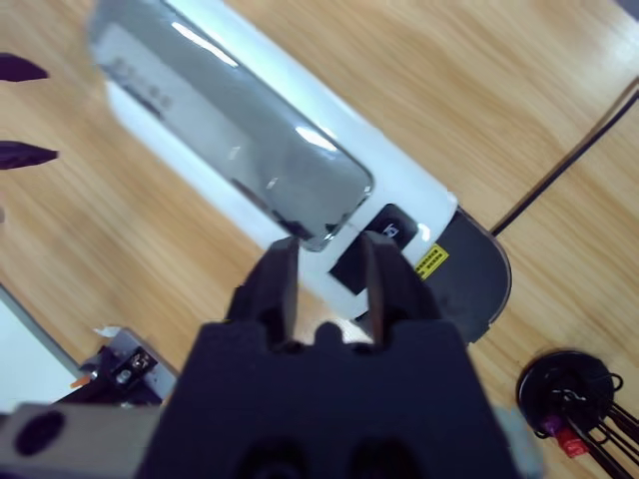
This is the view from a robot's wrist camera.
<question>Which one is deeper in the image, the spot at pixel (531, 46) or the machine at (250, 151)?</question>
<answer>the spot at pixel (531, 46)</answer>
<question>What distance separates the spot at pixel (576, 453) from the machine at (250, 151)? [centimetres]</question>
<answer>approx. 40.8 centimetres</answer>
<question>Compute the depth of the spot at pixel (576, 453) in camera coordinates. [centimetres]</question>
<answer>approx. 28.8 centimetres</answer>
<question>Which is closer: the spot at pixel (267, 95), the spot at pixel (579, 109)?</question>
<answer>the spot at pixel (267, 95)</answer>
<question>Which has the larger distance to the camera, the spot at pixel (546, 295) or the spot at pixel (450, 202)?</question>
<answer>the spot at pixel (546, 295)</answer>
<question>Could you estimate how far the spot at pixel (107, 235) is from the camera? [centimetres]</question>
<answer>approx. 41.1 centimetres</answer>
